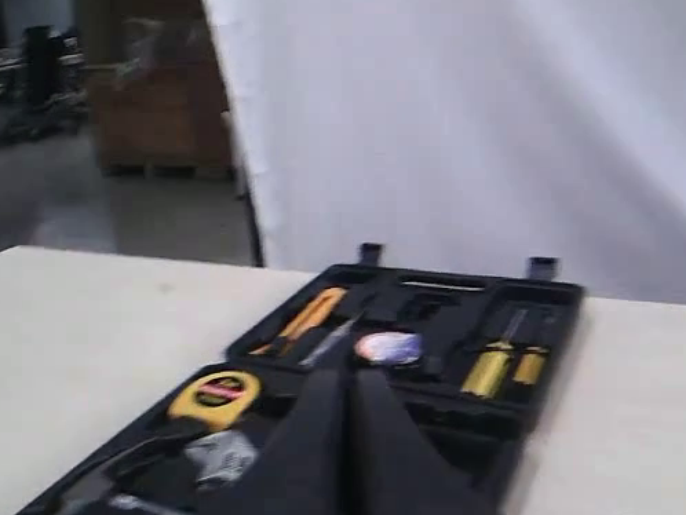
100 cm — is point (x=442, y=424) closer than that to the camera? Return a boolean.
True
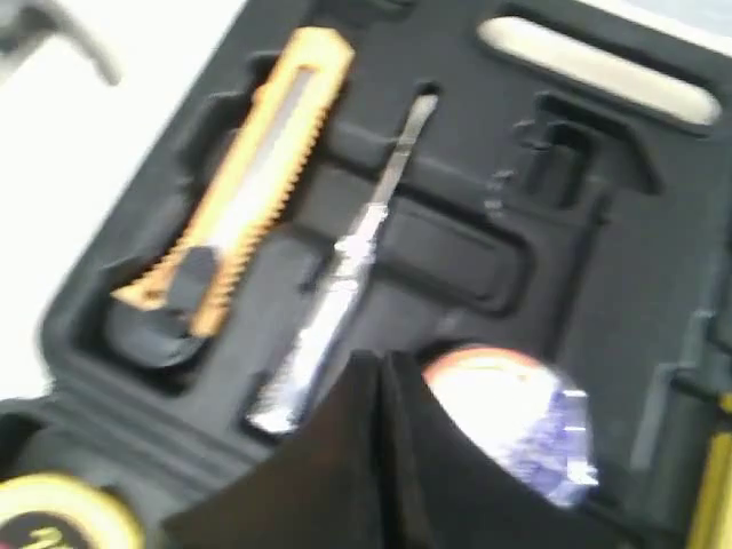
31 cm — is point (x=556, y=400) closer than that to the camera? Return a boolean.
True
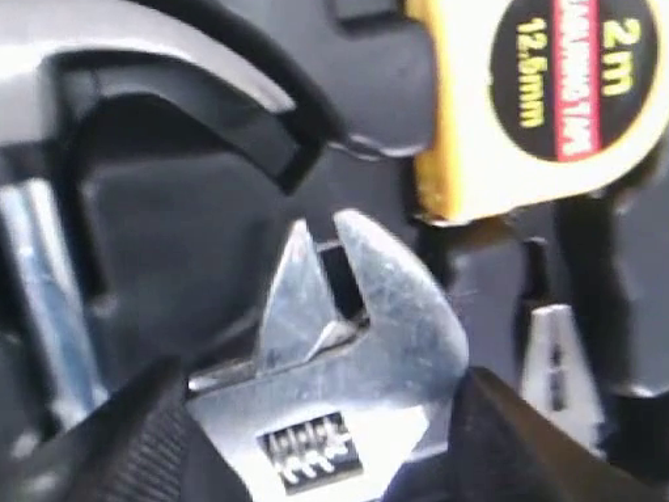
6 cm — is point (x=350, y=333) closer than that to the camera? Return a boolean.
False
